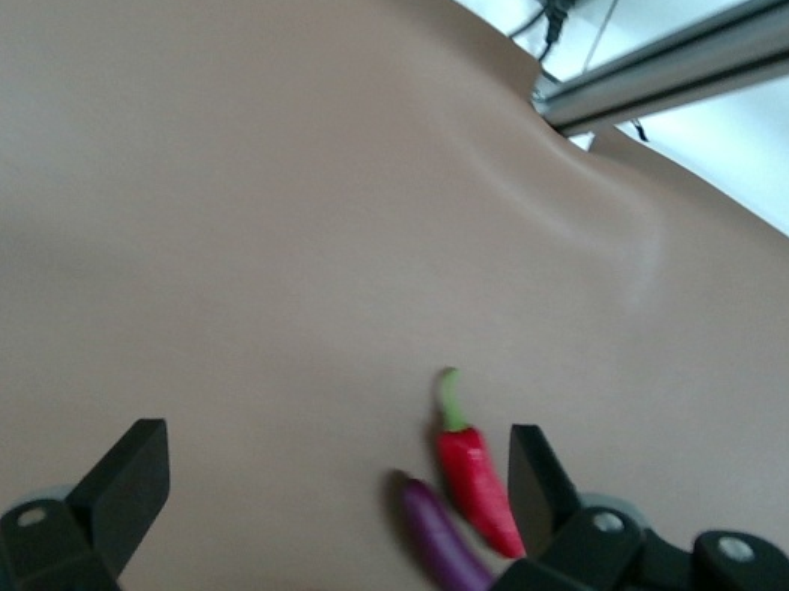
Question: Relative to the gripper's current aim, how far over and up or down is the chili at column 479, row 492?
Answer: Adjust 9.6 cm right and 17.5 cm down.

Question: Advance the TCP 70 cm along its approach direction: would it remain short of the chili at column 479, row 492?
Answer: no

